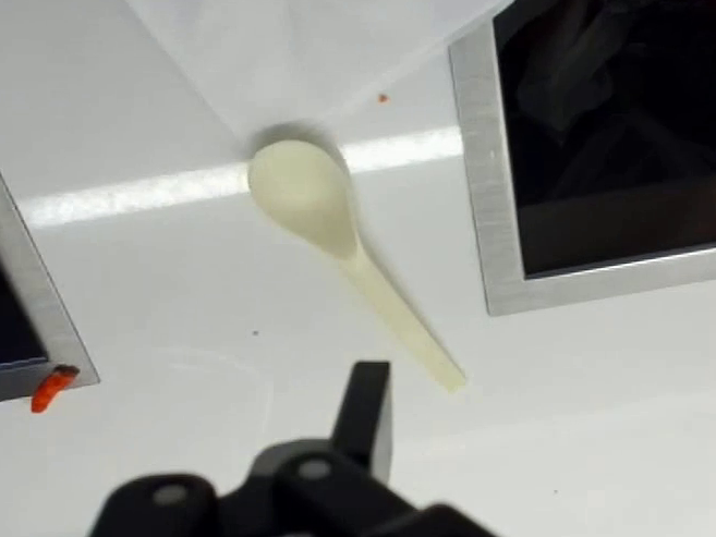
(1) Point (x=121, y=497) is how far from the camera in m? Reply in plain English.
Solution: Around 0.110 m.
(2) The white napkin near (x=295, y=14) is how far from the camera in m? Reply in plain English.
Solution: Around 0.300 m.
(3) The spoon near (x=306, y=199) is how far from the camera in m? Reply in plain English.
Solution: Around 0.327 m.
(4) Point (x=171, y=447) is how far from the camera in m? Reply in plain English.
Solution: Around 0.399 m.
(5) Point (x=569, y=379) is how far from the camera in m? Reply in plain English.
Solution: Around 0.376 m.
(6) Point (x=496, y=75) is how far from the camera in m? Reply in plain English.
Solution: Around 0.308 m.
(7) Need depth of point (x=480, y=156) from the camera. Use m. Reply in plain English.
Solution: 0.323 m from the camera.
